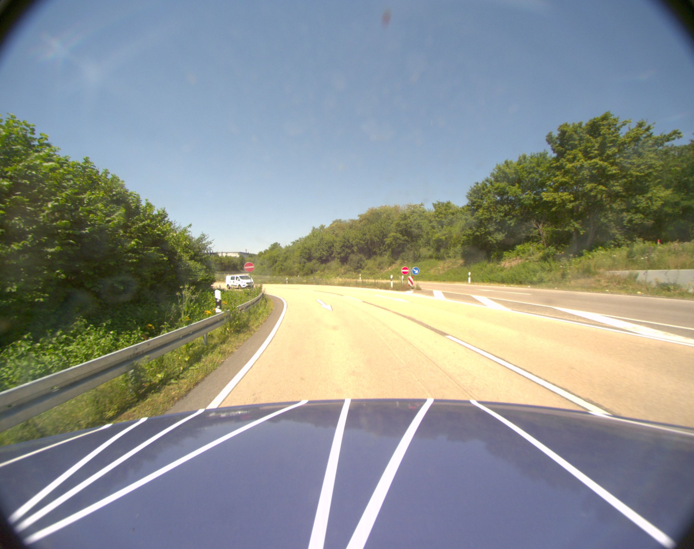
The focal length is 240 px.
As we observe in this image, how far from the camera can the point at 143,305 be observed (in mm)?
8597

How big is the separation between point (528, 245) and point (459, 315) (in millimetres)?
23534

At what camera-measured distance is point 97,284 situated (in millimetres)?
6176

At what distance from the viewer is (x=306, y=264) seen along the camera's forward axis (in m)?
71.1

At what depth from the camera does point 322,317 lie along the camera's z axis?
381 inches

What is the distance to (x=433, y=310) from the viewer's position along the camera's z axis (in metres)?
10.1

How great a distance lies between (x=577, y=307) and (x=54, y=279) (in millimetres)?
15437

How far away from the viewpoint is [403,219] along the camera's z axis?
156 feet

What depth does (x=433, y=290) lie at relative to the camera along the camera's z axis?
59.6 ft

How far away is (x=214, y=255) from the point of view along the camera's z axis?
57.4ft

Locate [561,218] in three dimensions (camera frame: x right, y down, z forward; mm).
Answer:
(21087, -5765, 24132)

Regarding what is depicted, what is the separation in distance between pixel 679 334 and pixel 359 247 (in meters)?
56.2

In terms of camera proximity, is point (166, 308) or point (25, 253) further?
point (166, 308)

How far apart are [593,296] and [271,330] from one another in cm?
1507

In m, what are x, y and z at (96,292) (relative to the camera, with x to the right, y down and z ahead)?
(-6.72, 0.42, 6.51)

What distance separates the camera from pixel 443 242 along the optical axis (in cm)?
4014

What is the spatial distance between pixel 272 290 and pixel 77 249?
22.7 meters

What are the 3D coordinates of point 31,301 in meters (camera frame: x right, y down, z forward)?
(-6.38, 0.48, 4.91)

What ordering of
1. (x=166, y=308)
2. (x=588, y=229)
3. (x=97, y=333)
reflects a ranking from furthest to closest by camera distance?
(x=588, y=229) > (x=166, y=308) > (x=97, y=333)

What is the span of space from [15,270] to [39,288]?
49cm

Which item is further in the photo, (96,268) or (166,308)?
(166,308)

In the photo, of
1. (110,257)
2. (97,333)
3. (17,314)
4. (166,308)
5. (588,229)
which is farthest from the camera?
(588,229)

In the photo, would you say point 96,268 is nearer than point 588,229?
Yes
